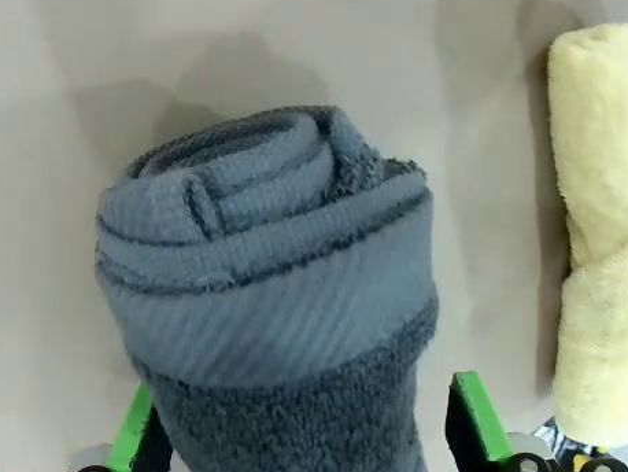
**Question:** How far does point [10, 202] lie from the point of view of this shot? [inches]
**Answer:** 4.8 in

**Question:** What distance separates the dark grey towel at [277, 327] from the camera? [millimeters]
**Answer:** 90 mm

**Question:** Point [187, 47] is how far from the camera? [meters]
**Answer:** 0.135 m

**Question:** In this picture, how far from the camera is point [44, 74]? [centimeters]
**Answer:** 11.8 cm

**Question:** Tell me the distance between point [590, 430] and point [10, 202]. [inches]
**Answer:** 11.6 in

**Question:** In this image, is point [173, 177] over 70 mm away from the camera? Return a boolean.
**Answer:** True

